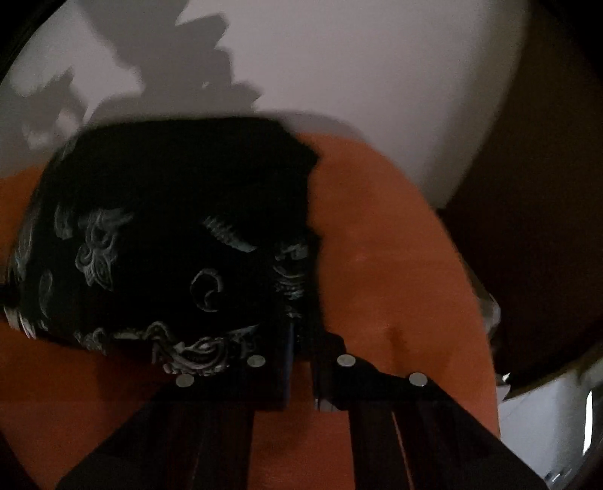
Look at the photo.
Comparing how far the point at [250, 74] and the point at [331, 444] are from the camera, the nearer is the point at [331, 444].
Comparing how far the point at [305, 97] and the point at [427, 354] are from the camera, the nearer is the point at [427, 354].
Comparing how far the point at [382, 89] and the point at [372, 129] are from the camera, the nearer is the point at [382, 89].
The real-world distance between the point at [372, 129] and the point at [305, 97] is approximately 6.8 inches.
